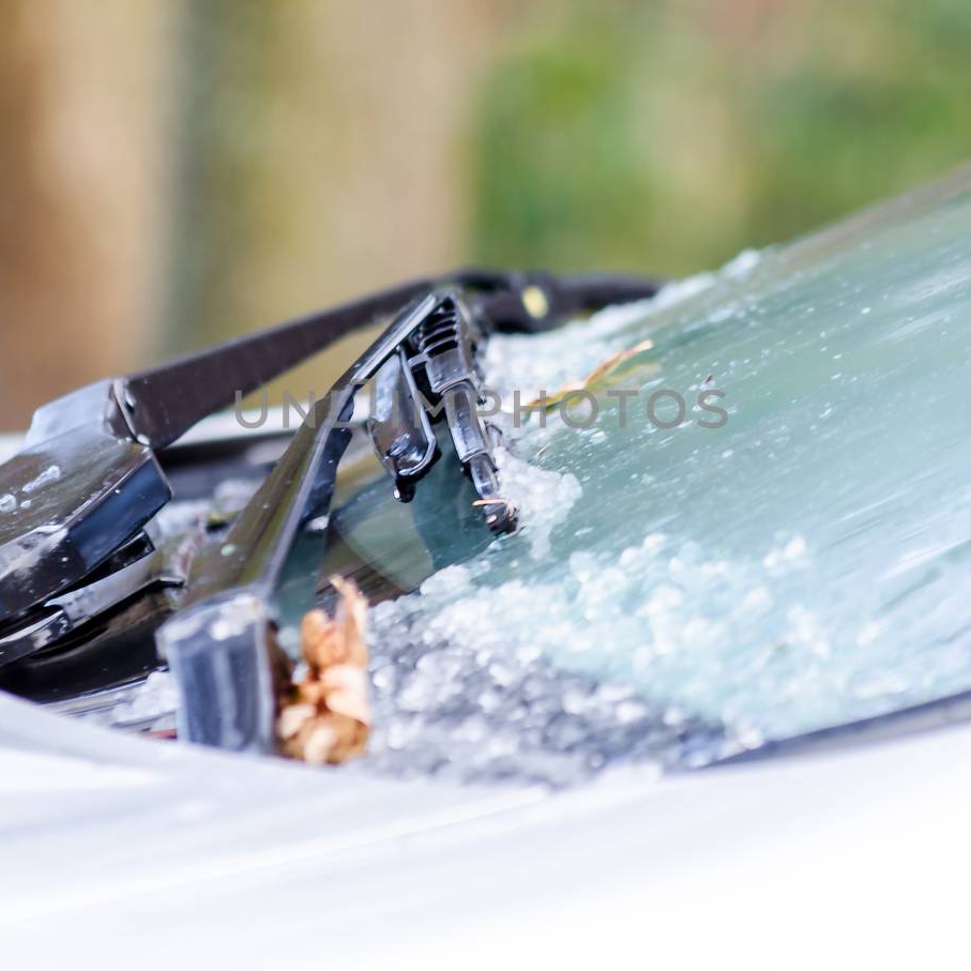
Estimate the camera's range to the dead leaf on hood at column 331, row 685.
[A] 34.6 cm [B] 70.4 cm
[B] 70.4 cm
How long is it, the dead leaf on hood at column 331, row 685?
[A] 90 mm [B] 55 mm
[B] 55 mm
